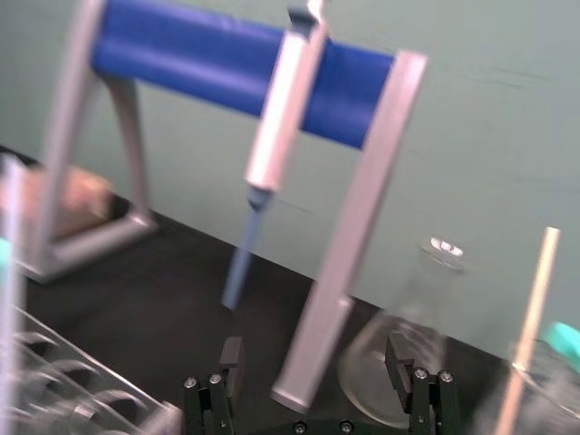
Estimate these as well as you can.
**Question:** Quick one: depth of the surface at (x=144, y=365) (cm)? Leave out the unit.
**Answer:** 29.6

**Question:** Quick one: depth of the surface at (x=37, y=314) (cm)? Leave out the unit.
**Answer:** 31.8

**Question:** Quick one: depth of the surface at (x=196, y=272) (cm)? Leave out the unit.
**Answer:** 42.4

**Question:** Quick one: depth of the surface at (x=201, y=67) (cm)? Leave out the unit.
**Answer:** 28.6

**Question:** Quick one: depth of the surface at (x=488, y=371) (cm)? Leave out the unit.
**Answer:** 37.1

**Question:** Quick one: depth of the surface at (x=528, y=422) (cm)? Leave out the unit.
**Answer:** 24.3

